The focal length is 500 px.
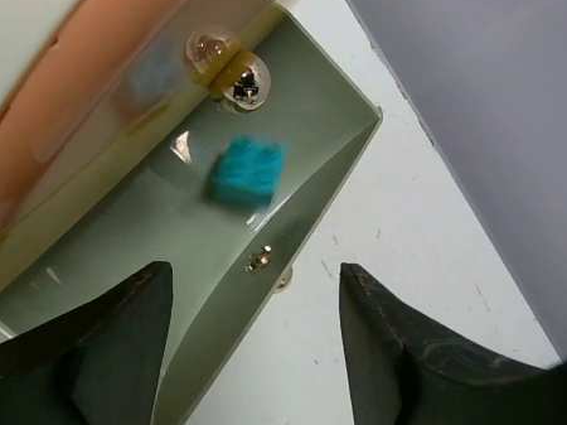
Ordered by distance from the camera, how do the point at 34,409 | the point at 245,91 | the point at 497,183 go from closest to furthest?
the point at 34,409
the point at 245,91
the point at 497,183

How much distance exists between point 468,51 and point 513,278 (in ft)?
0.728

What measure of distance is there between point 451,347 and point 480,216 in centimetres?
43.6

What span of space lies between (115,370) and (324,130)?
22.9cm

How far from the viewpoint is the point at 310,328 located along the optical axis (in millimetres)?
330

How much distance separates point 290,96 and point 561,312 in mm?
382

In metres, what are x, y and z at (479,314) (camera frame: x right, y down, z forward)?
(0.170, 0.089, 0.431)

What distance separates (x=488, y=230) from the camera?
1.599 ft

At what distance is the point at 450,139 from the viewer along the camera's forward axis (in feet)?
1.639

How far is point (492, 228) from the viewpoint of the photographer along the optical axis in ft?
1.607

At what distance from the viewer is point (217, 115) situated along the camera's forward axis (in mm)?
310

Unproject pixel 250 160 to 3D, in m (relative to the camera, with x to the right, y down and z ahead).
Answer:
(-0.019, -0.029, 0.280)

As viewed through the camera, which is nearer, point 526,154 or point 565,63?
point 565,63

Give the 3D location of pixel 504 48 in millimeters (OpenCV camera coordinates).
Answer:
(196, -145, 443)

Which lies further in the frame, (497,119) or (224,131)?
(497,119)

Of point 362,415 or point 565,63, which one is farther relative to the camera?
point 565,63

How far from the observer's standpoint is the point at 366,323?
0.106 m

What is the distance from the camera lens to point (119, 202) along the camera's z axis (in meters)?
0.269

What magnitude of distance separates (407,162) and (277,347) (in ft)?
0.699

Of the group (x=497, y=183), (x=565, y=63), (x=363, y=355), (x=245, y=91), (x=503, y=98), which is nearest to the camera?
(x=363, y=355)

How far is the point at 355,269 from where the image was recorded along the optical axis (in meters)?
0.137

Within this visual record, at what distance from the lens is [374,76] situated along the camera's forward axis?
45.0 cm

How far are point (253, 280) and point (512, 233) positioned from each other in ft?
1.169
